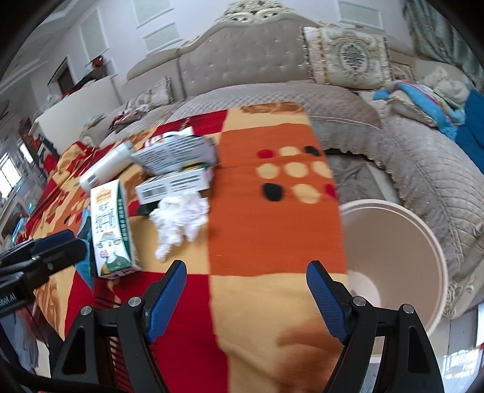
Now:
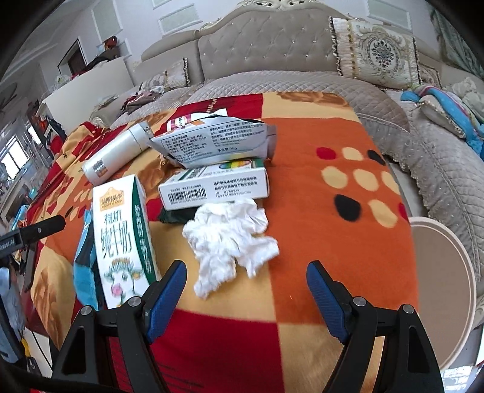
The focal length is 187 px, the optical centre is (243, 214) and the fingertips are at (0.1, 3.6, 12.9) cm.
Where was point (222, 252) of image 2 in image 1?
[171, 224]
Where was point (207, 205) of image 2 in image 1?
[167, 197]
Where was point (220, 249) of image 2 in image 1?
[171, 222]
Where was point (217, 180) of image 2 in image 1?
[172, 180]
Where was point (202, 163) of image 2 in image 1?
[167, 170]
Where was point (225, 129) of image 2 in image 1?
[178, 144]
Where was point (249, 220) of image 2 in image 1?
[194, 205]
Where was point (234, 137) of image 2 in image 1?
[185, 149]
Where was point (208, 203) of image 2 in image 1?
[168, 196]
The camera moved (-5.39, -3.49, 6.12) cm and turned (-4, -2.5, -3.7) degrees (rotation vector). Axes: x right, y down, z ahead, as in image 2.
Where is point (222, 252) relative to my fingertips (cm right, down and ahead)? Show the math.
Same point in image 1: (171, 224)
Lens distortion: small
Without the rotation = (171, 224) rotated by (4, 2.5, 3.7) degrees = (180, 207)
Shift in y = 207 - 252 = -45 px
Pixels from centre = 207 - 214 = -7 px
Depth = (focal length * move down - pixels from centre * move ahead) / shift = (187 * (-3.49) - (-7) * 6.12) / (-45) = (-652.63 - (-42.84)) / (-45) = -609.79 / (-45) = 13.6 cm
Right of the camera = (x - centre x) * depth / focal length = (222 - 243) * 13.6 / 187 = -1.5 cm
Down from the camera = (y - centre y) * depth / focal length = (252 - 214) * 13.6 / 187 = 2.8 cm
From the fingertips = (right, down, depth) - fingertips = (-1.5, 2.8, 13.6) - (0.1, 3.6, 12.9) = (-1.6, -0.8, 0.7) cm
If I closed now, would that point be between the fingertips? maybe
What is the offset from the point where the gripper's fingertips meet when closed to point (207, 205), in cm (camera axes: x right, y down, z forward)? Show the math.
Same point in image 1: (167, 197)
Lens distortion: too large to triangulate
Depth by eye: about 16.5 cm
Right of the camera = (x - centre x) * depth / focal length = (207 - 243) * 16.5 / 187 = -3.2 cm
Down from the camera = (y - centre y) * depth / focal length = (205 - 214) * 16.5 / 187 = -0.8 cm
From the fingertips = (right, down, depth) - fingertips = (-3.2, -0.8, 16.5) - (0.1, 3.6, 12.9) = (-3.3, -4.4, 3.6) cm
If I closed now, would that point be between the fingertips? no
